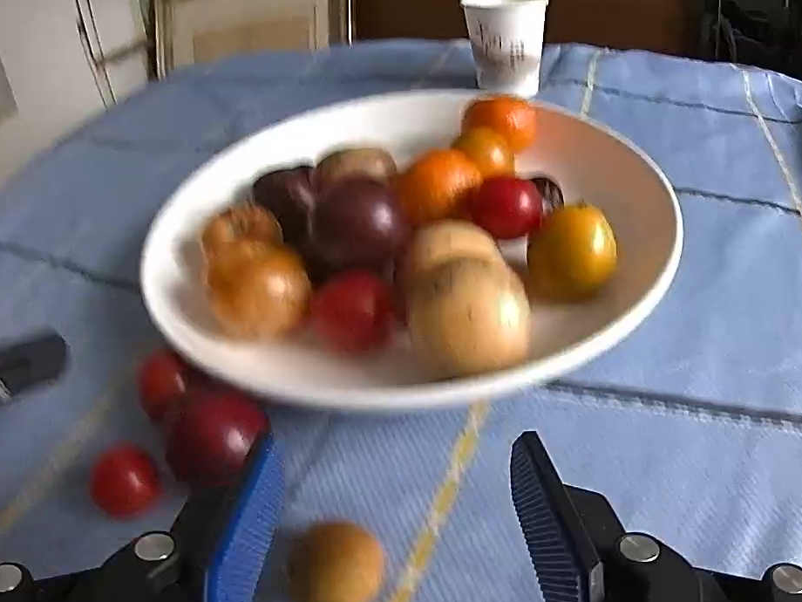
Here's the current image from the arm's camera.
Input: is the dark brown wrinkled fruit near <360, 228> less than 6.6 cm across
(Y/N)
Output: Y
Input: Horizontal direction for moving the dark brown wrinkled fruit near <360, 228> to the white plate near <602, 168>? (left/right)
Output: Right
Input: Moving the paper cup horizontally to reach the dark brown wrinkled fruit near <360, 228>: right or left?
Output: Left
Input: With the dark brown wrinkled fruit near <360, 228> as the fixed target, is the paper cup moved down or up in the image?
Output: Down
